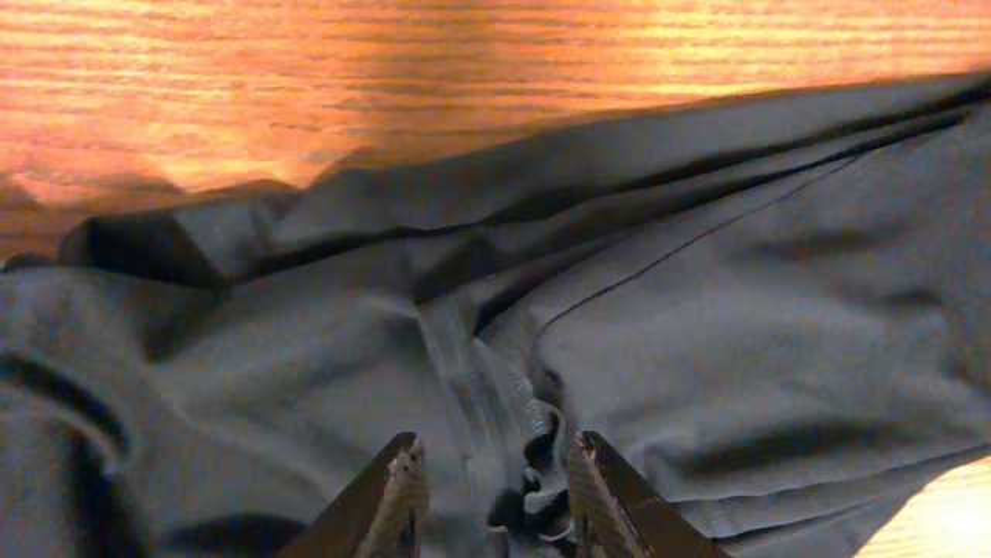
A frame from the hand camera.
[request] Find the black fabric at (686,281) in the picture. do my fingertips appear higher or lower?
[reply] lower
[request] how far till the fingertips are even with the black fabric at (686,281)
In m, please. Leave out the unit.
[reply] 0.097
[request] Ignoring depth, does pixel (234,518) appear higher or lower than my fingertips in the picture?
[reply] lower
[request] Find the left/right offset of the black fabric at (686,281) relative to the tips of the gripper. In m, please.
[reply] 0.070 right
